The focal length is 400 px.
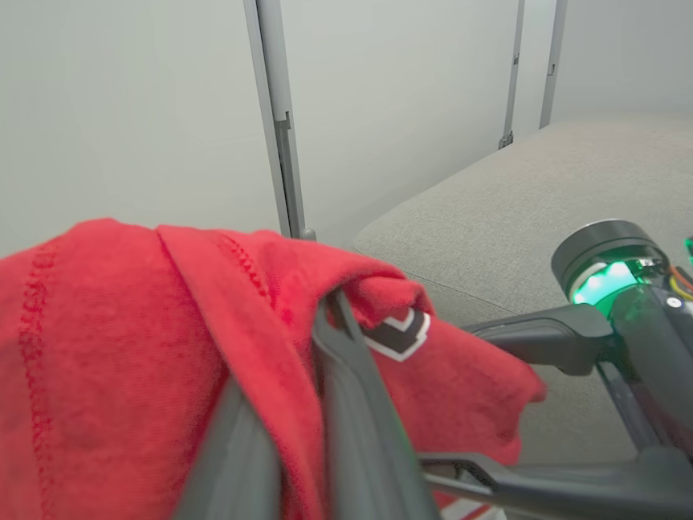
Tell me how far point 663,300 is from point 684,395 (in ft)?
0.116

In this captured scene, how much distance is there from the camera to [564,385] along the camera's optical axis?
16.08 inches

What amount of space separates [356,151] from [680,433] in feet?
2.842

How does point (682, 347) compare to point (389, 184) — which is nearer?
point (682, 347)

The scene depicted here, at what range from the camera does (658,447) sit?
12.2 cm

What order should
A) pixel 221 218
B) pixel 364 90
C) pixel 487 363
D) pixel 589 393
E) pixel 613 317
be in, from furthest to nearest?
pixel 364 90 > pixel 221 218 > pixel 589 393 > pixel 613 317 > pixel 487 363

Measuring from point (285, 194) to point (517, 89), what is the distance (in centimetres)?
105.8

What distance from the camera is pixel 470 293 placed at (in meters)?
0.481

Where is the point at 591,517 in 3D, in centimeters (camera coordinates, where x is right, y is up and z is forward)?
(6.7, -7.0, 11.0)

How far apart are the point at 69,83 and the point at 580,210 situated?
2.309 ft

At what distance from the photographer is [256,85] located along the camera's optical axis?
2.236 ft

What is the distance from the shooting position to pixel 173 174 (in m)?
0.609

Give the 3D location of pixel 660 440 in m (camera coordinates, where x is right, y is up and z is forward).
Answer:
(0.100, -0.057, 0.130)

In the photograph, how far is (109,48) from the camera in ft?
1.602

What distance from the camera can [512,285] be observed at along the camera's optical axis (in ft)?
1.532

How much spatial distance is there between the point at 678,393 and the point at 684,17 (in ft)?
4.343

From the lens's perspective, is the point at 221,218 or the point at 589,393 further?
the point at 221,218

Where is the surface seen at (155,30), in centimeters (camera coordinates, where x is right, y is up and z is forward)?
(-27.1, 32.7, 52.5)

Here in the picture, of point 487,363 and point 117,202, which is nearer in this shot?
point 487,363

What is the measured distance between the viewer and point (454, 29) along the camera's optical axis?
3.498 feet

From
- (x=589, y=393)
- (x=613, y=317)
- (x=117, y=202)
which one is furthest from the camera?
(x=117, y=202)

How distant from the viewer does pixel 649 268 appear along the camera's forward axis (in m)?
0.159

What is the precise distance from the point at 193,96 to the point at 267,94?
151 millimetres
